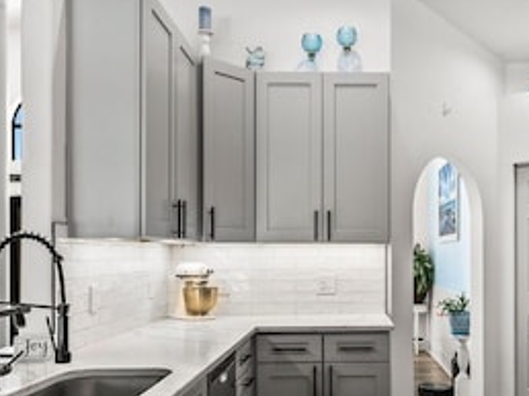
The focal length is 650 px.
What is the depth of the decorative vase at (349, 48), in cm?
412.1
